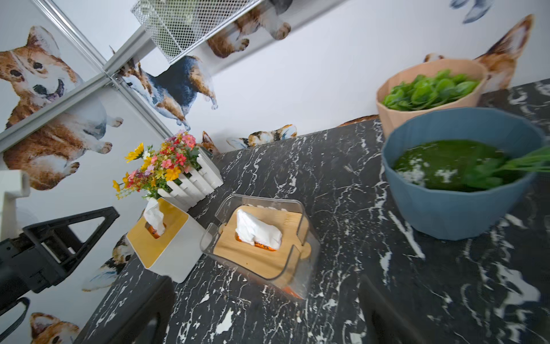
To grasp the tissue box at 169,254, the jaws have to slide left.
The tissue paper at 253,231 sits 21.2 cm from the gripper's fingertips.
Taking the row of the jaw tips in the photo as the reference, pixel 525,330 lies below it.
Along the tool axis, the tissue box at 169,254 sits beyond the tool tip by 23.9 cm.
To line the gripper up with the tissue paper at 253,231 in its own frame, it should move 2.4 cm to the left and 12.2 cm down.
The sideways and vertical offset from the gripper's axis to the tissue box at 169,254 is 21.7 cm to the left and 24.7 cm down.
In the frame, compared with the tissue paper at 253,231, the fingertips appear lower.
